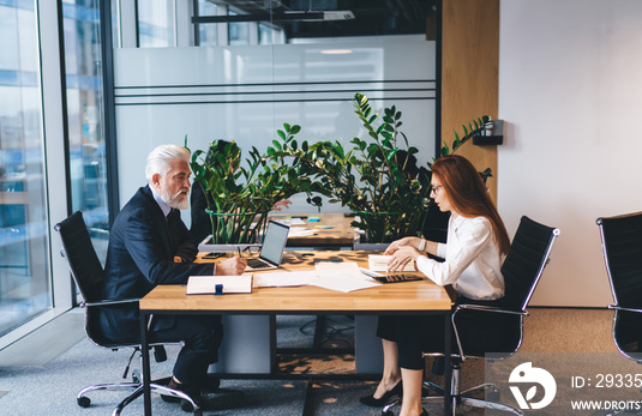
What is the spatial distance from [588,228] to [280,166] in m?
2.83

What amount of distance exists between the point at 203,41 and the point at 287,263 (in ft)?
10.4

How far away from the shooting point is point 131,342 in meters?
3.49

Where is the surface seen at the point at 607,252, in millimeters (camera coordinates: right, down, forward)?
(1308, 203, 3286)

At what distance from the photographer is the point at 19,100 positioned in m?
5.10

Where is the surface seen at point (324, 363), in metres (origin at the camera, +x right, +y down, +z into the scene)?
(0.02, 0.98, 4.46)

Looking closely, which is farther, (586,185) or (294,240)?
(586,185)

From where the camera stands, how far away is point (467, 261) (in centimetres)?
326

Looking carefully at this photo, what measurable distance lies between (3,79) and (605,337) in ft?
15.0

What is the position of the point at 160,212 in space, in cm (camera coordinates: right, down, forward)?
(-83, 2, 364)

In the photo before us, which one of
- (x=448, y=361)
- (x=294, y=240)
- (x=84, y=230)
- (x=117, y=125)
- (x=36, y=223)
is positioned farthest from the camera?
(x=117, y=125)

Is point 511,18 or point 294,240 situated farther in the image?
point 511,18

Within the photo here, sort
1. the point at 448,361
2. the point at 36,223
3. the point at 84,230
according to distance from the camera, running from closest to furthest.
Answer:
the point at 448,361, the point at 84,230, the point at 36,223

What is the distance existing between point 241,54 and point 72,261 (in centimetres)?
325

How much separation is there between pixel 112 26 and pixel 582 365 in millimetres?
4725

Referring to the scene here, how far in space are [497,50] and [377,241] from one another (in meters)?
2.40

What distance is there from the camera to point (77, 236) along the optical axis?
3.65 metres

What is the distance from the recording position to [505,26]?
227 inches

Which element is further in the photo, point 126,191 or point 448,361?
point 126,191

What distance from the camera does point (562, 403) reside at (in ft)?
12.5

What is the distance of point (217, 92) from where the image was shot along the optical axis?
20.6 ft

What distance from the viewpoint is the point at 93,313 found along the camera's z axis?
3.49 meters

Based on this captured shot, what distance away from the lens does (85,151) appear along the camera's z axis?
6039 mm
